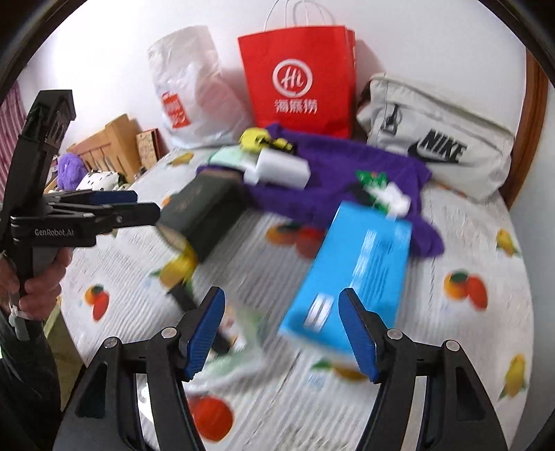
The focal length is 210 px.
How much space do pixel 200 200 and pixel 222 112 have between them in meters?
0.29

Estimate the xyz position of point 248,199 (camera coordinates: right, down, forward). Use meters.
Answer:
(-0.051, -0.054, 0.316)

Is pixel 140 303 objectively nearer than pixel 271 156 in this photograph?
Yes

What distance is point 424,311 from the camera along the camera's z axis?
19.1 centimetres

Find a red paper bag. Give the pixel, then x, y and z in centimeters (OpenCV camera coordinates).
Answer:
[300, 79], at (3.6, -31.4, 34.6)

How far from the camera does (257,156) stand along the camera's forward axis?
0.35 m

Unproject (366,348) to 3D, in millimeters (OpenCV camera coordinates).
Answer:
(32, 43, 69)

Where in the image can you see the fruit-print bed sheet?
(467, 347)

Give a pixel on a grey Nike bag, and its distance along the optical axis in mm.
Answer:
[437, 139], 277 mm

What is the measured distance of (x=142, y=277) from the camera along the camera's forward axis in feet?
0.86

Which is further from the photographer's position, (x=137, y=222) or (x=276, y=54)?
(x=276, y=54)

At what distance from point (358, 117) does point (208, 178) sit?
326 millimetres

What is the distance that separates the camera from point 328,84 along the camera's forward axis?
1.099 feet

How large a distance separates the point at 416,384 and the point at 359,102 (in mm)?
511

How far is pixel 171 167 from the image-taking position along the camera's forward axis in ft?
1.54

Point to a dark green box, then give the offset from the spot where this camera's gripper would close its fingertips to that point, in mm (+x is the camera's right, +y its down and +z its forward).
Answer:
(204, 216), offset (-96, -60, 119)

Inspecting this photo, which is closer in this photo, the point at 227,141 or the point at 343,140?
the point at 343,140

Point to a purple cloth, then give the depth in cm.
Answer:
(347,174), 35.3 cm

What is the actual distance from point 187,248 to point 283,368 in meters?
0.18

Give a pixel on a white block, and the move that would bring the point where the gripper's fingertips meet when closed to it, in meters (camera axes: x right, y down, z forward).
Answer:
(282, 168), offset (0.000, -0.138, 0.179)

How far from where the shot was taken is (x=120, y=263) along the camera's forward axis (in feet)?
0.94

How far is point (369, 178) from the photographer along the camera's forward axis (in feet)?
1.10

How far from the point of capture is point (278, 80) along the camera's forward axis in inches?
14.24
